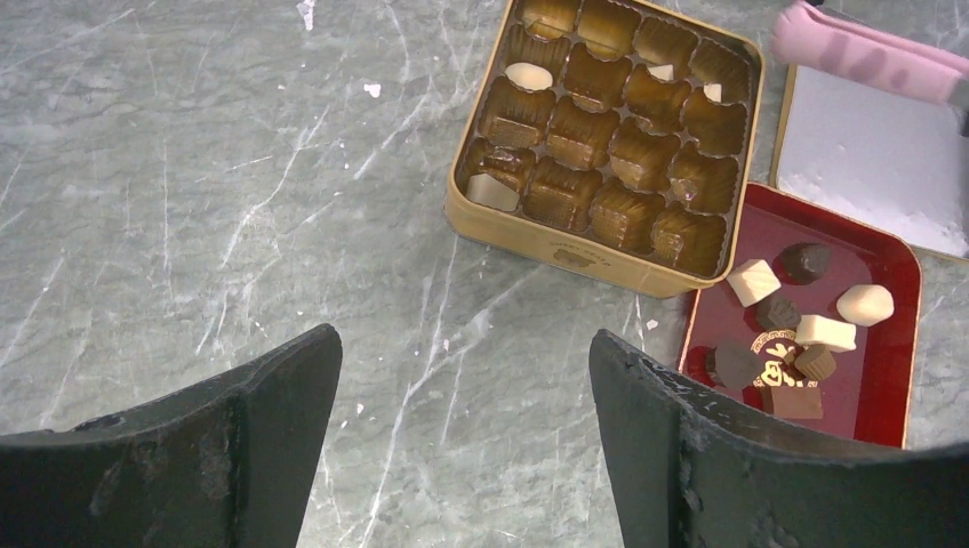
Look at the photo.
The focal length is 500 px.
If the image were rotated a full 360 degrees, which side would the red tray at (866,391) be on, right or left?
right
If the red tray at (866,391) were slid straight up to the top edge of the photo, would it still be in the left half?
no
